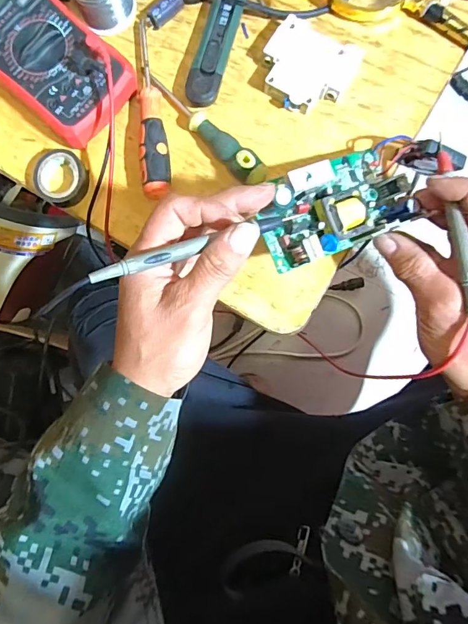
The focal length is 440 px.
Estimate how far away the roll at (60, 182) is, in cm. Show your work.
Edge pixels: (60, 149), (60, 207)
Physical size parallel to the image plane ≈ 5.2 cm
Size in the image = 207 - 149 = 58 px
Distance = focal length × physical size / size in the image = 440 × 5.2 / 58 = 39.4 cm
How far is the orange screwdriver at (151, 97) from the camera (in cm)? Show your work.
Edge pixels: (145, 20), (147, 195)
Physical size parallel to the image plane ≈ 15.4 cm
Size in the image = √((147 - 145)² + (195 - 20)²) = 175 px
Distance = focal length × physical size / size in the image = 440 × 15.4 / 175 = 38.7 cm
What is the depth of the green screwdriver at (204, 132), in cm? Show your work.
Edge pixels: (150, 80), (266, 180)
Physical size parallel to the image plane ≈ 13.3 cm
Size in the image = √((266 - 150)² + (180 - 80)²) = 153 px
Distance = focal length × physical size / size in the image = 440 × 13.3 / 153 = 38.2 cm
